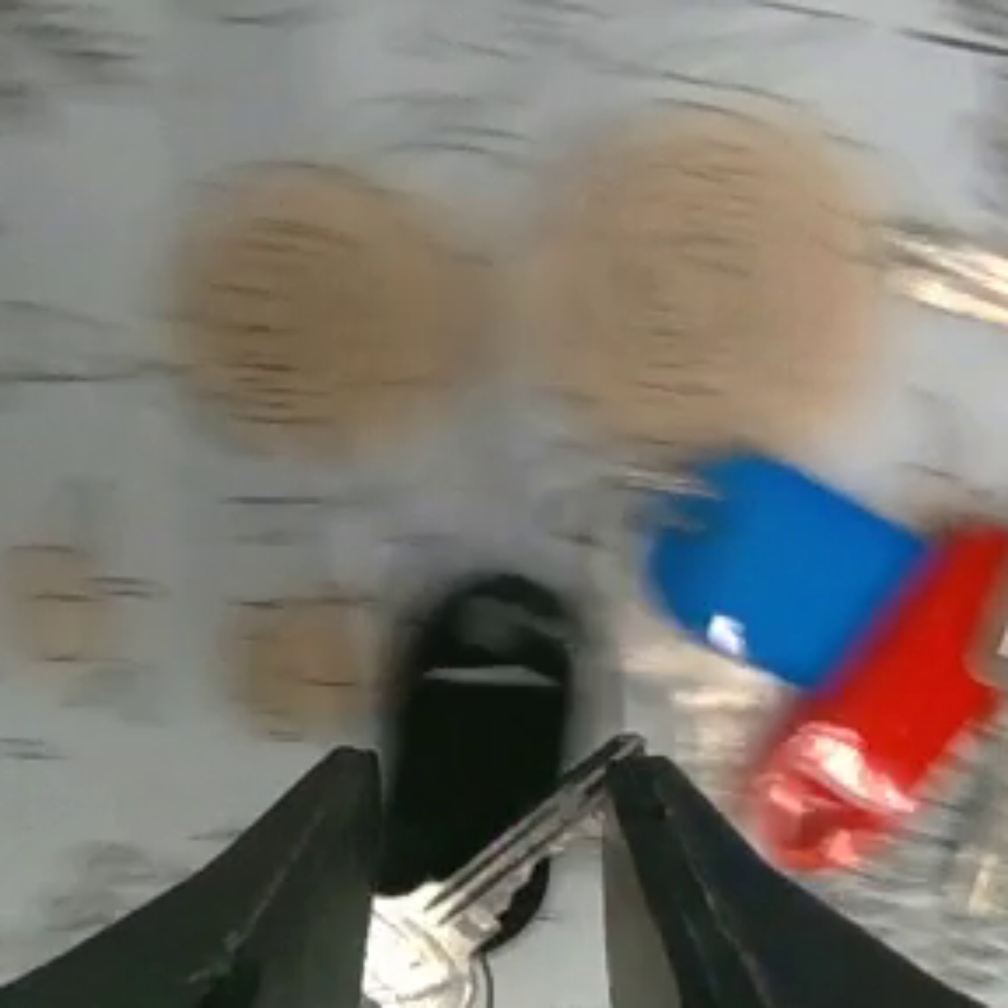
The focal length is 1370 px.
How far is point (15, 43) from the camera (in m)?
0.124
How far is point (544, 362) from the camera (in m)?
0.144
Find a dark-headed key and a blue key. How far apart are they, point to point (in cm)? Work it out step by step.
Dark-headed key: pixel (481, 680), depth ≈ 15.3 cm
Blue key: pixel (785, 561), depth ≈ 15.2 cm
Offset across the image ≈ 3.6 cm
Depth offset = 15.3 - 15.2 = 0.1 cm
Straight-line distance = sqrt(offset across the image^2 + depth offset^2) = sqrt(3.6^2 + 0.1^2) = 3.6 cm
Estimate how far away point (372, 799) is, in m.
0.138
